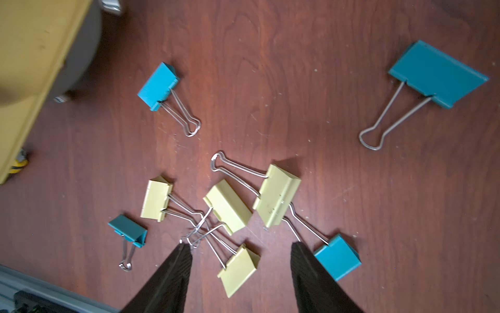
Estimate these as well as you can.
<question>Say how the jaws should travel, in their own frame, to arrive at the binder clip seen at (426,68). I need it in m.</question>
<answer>right: 0.142; up: 0.082; forward: 0.087</answer>
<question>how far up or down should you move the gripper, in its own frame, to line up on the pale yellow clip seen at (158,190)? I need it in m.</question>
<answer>down: 0.050</answer>
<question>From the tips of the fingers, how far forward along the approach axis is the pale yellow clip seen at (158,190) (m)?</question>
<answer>0.116</answer>
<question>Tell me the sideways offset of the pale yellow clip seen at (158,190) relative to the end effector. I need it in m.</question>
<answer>left: 0.107</answer>
